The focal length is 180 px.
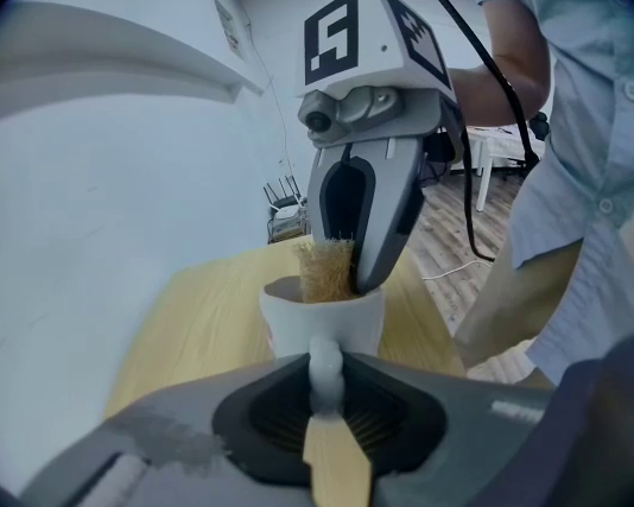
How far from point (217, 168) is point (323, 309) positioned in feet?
3.286

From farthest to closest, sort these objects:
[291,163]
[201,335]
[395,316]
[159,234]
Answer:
1. [291,163]
2. [159,234]
3. [201,335]
4. [395,316]

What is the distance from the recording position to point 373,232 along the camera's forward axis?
10.2cm

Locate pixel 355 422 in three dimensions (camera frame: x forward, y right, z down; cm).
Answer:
(7.4, 2.1, 9.2)

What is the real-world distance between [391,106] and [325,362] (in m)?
0.146

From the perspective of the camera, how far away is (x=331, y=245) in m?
0.110

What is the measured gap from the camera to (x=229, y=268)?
0.380 meters

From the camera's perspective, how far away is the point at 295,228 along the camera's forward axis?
1.302m

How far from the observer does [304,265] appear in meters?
0.109

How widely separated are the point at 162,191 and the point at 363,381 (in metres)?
0.711

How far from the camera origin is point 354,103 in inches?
3.54

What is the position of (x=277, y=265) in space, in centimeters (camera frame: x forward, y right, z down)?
(34.4, -7.8, 2.3)

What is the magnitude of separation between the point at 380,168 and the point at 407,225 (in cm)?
3.7

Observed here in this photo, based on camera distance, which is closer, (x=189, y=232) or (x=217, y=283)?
(x=217, y=283)

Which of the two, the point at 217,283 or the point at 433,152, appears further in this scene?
the point at 217,283

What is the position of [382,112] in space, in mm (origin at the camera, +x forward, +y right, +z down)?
(82, 36, -79)

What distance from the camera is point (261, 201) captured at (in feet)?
4.545

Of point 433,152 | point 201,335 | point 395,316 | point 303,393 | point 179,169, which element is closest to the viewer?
point 303,393

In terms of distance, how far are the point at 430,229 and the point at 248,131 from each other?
1666 mm

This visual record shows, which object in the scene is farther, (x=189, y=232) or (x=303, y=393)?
(x=189, y=232)

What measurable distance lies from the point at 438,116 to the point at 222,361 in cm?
32.4

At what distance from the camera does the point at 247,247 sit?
3.313 ft

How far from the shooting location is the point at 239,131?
1131mm
